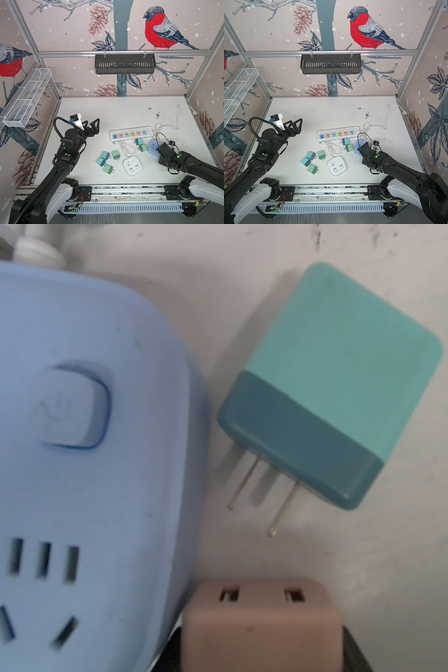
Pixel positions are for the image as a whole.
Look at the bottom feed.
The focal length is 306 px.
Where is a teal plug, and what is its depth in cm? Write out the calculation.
Pixel: (336, 380)
Endpoints: (245, 364), (389, 457)
Size in the image = √((389 - 245)² + (457 - 364)²) = 171 px
True size ≈ 4.1 cm
Depth = focal length · true size / size in the image = 306 · 4.1 / 171 = 7.3 cm
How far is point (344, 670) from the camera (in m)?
0.078
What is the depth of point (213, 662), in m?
0.072
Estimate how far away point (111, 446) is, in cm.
6.9
